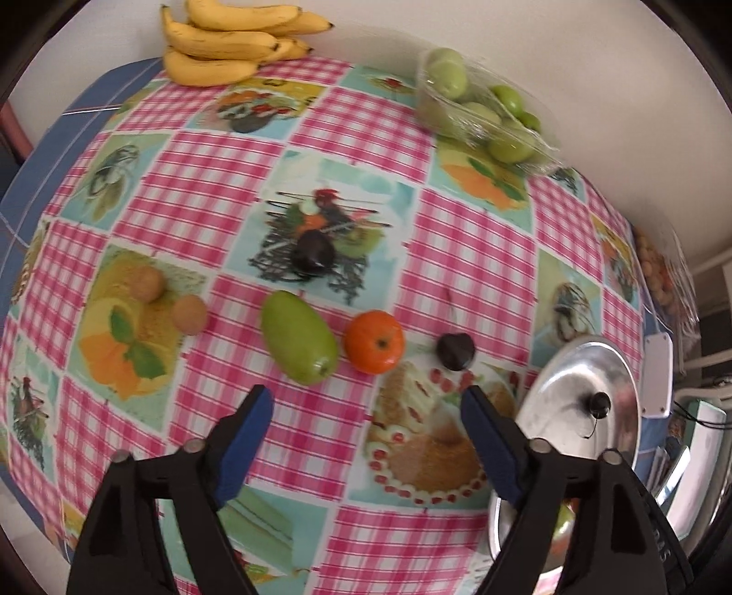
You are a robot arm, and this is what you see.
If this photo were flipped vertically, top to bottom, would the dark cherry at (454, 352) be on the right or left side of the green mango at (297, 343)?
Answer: Right
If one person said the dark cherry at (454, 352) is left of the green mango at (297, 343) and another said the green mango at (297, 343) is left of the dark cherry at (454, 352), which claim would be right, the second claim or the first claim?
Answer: The second claim
